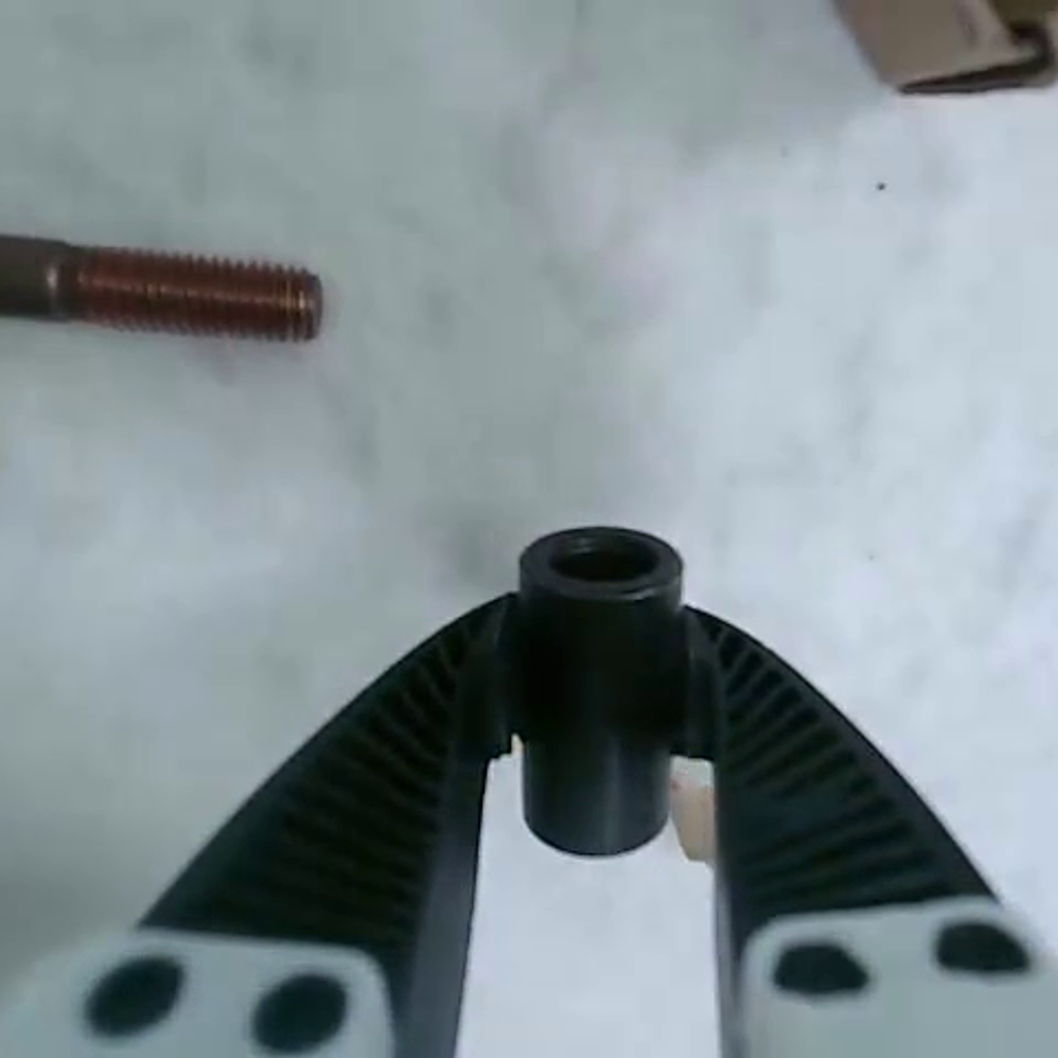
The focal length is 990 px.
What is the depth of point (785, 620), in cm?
15.9
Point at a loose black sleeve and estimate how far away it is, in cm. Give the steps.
Position in the image: (598, 719)
Edges: (591, 527), (606, 855)
Apparent size = √((606 - 591)² + (855 - 527)²) = 328 px
True size ≈ 4.3 cm
Distance from the camera = focal length · true size / apparent size = 990 · 4.3 / 328 = 13.0 cm
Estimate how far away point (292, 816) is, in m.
0.093
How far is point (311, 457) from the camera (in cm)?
14.6
